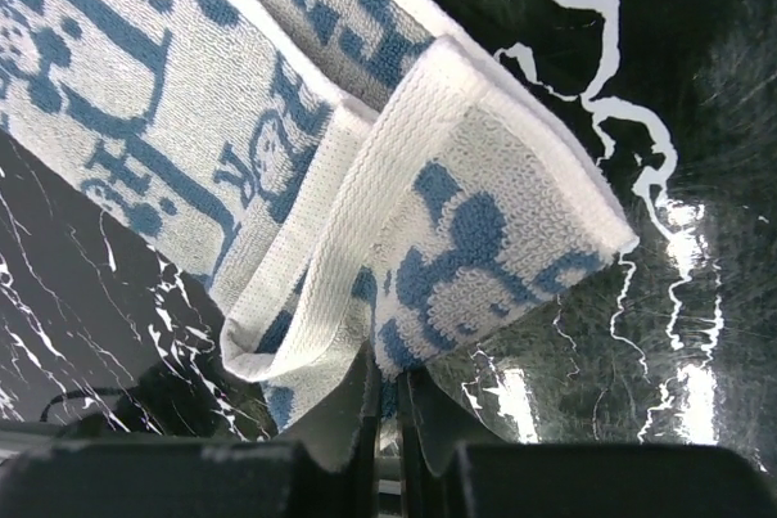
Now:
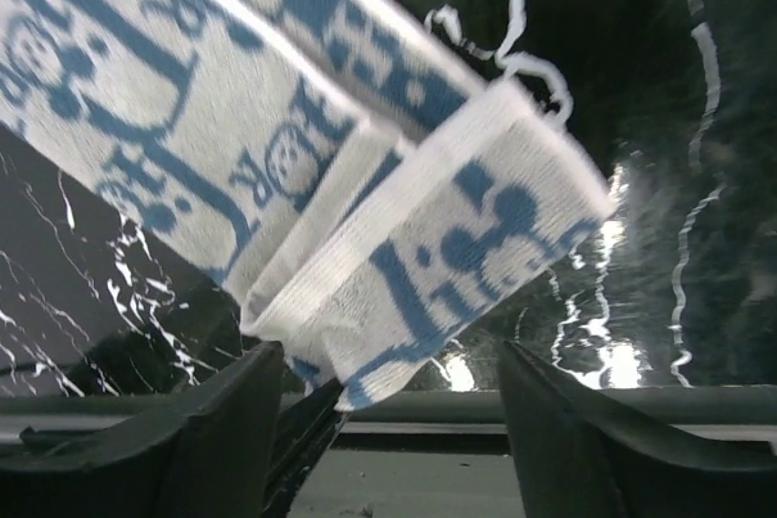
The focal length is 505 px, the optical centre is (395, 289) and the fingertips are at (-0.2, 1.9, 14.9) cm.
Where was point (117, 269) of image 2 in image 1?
[158, 314]
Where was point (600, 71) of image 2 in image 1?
[718, 115]
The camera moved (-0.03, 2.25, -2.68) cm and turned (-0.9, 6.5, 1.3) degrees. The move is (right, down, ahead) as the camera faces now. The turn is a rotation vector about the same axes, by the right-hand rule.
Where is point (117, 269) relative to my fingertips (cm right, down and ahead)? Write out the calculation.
In image 1: (158, 314)
Lens distortion: small
Without the rotation = (158, 314) rotated by (0.9, -6.5, -1.3) degrees = (85, 314)
Disparity in y = 314 - 269 = 45 px
Pixels from centre = 314 - 289 = 25 px
Depth = (focal length * move down - pixels from centre * move ahead) / disparity = (505 * 2.25 - 25 * (-2.68)) / 45 = (1136.25 - (-67)) / 45 = 1203.25 / 45 = 26.7 cm
Right of the camera ~ -14.9 cm
Down from the camera ~ -1.1 cm
From the fingertips = (right, down, depth) - fingertips = (-14.9, -1.1, 26.7) - (-0.2, 1.9, 14.9) = (-14.7, -3.0, 11.8) cm
Between the fingers? no
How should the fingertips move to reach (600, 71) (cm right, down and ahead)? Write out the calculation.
In image 1: (718, 115)
Lens distortion: small
Without the rotation = (718, 115) rotated by (0.9, -6.5, -1.3) degrees = (640, 111)
Disparity in x = 640 - 600 = 40 px
Pixels from centre = 640 - 395 = 245 px
Depth = (focal length * move right - pixels from centre * move ahead) / disparity = (505 * (-0.03) - 245 * (-2.68)) / 40 = (-15.15 - (-656.6)) / 40 = 641.45 / 40 = 16.0 cm
Right of the camera = (x - centre x) * depth / focal length = (600 - 395) * 16.0 / 505 = 6.5 cm
Down from the camera = (y - centre y) * depth / focal length = (71 - 289) * 16.0 / 505 = -6.9 cm
From the fingertips = (right, down, depth) - fingertips = (6.5, -6.9, 16.0) - (-0.2, 1.9, 14.9) = (6.7, -8.8, 1.1) cm
Between the fingers? no
